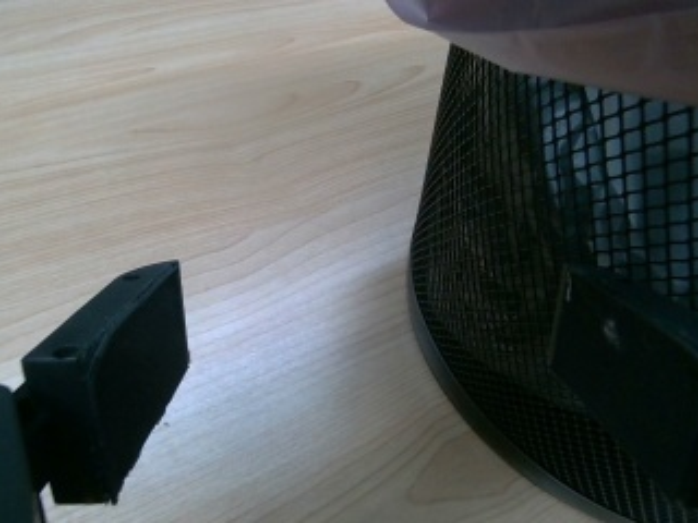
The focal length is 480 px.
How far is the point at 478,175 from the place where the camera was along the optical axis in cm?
13.8

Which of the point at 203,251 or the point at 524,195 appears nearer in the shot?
the point at 524,195

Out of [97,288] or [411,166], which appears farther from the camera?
[411,166]

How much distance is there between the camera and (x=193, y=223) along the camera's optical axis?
0.728 ft

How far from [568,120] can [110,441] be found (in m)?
0.114

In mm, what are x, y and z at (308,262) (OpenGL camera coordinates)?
(-19, -1, -216)

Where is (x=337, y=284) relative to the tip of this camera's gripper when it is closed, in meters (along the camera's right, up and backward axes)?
(-0.008, -0.003, -0.097)

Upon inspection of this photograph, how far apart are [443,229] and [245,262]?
93 millimetres

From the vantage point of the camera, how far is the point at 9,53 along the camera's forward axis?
0.288 metres

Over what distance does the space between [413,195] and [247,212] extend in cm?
8.6

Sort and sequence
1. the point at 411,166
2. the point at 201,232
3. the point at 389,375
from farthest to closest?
the point at 411,166 > the point at 201,232 > the point at 389,375

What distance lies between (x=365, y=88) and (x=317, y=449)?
0.224 metres

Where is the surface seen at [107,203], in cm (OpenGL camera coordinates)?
(-11.8, 2.8, -22.4)

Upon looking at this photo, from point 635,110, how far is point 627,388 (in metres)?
0.060

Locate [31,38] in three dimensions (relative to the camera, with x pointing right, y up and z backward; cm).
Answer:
(-21.1, 14.9, -30.0)

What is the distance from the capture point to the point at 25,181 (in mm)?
226

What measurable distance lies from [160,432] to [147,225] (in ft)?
0.325

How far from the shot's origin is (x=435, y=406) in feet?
0.597

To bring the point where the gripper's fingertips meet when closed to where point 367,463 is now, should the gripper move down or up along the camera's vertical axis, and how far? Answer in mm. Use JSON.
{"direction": "down", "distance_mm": 64}

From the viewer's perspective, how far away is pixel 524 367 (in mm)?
151

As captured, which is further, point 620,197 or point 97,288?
point 97,288

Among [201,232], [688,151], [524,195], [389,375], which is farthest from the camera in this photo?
[201,232]

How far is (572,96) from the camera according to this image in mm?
113

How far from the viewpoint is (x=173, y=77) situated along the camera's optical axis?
29.0 cm

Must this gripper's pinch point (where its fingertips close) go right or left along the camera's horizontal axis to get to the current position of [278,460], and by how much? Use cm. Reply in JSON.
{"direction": "left", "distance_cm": 2.8}

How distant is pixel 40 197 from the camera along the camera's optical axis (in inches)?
8.72

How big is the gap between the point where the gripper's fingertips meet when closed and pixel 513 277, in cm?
4.5
